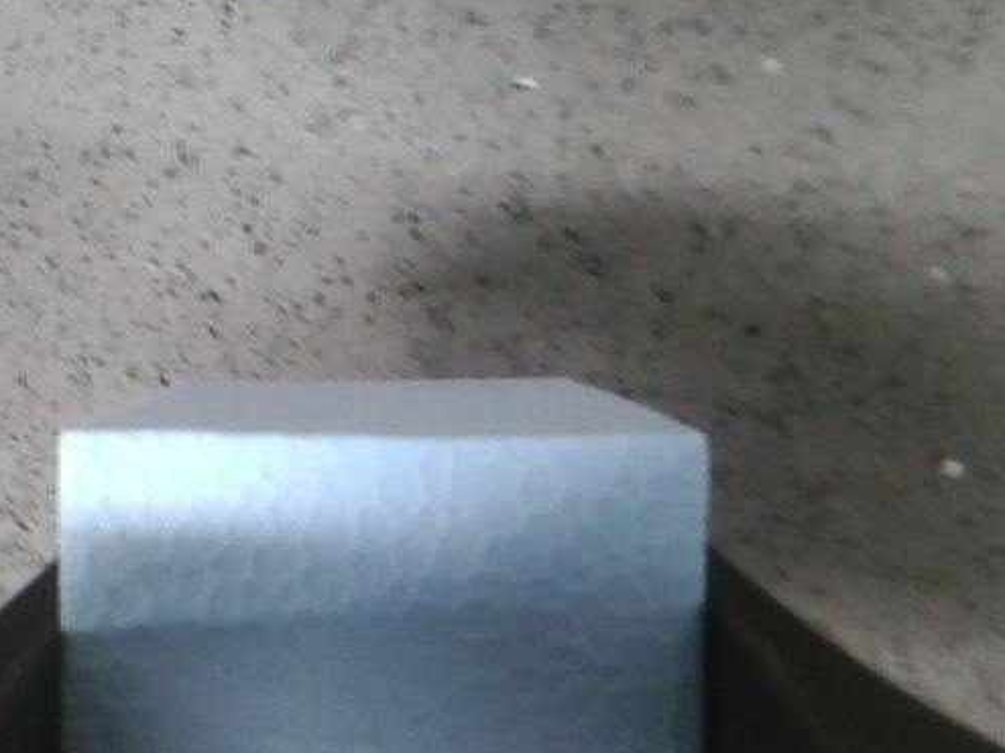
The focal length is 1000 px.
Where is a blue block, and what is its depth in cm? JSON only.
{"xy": [357, 603], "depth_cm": 9.0}
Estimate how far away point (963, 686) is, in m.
0.186
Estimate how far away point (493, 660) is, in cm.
9.1
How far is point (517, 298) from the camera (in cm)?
20.3
